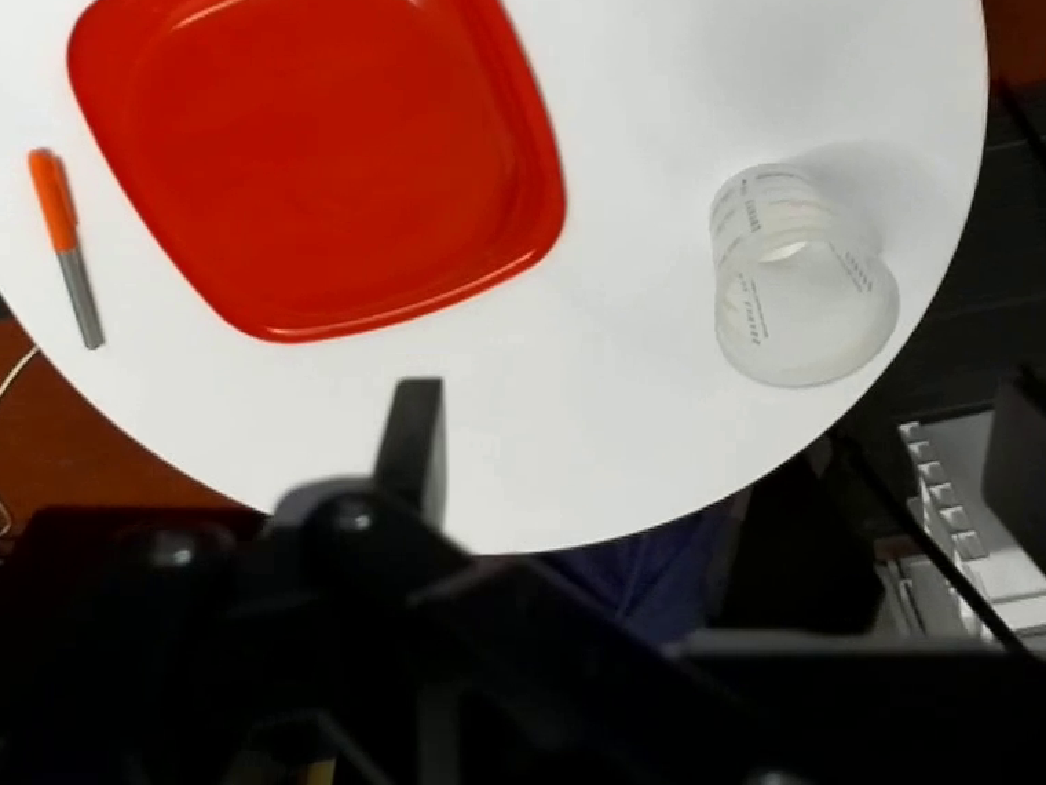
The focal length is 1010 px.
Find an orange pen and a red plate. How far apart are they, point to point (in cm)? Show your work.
Orange pen: at (65, 248), depth ≈ 63.5 cm
Red plate: at (324, 121), depth ≈ 57.5 cm
Offset across the image ≈ 18.7 cm
Depth offset = 63.5 − 57.5 = 6.0 cm
Straight-line distance = √(offset across the image² + depth offset²) = √(18.7² + 6.0²) = 19.6 cm
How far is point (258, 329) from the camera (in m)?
0.655
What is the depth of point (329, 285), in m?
0.639
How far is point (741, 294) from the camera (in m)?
0.536
